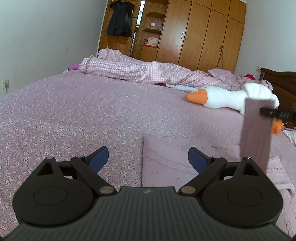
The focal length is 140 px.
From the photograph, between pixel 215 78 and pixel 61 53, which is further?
pixel 61 53

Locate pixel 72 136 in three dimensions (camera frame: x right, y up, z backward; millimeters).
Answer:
(-179, -47, -293)

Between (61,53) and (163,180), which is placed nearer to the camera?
(163,180)

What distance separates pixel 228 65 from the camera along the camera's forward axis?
2433 millimetres

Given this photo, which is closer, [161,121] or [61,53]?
[161,121]

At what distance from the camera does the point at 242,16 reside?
185.2 cm

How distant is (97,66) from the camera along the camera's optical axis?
30.60 inches

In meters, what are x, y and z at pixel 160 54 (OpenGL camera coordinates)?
(0.251, 1.205, -2.501)

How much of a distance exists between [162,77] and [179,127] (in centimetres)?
52.6

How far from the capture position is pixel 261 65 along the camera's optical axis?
1.595 m

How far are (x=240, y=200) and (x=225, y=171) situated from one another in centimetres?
4.2

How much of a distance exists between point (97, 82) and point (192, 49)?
233.7cm

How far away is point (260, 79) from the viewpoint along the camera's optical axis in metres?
1.564

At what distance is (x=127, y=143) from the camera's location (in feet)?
1.065

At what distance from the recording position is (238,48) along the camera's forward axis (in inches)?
87.58

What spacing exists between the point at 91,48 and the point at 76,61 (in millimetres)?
625

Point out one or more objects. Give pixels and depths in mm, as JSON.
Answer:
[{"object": "pink knitted garment", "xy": [172, 163], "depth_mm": 281}, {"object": "goose plush", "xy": [227, 97], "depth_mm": 716}, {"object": "floral bedspread", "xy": [74, 114], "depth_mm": 376}]

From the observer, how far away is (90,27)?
7.663 feet
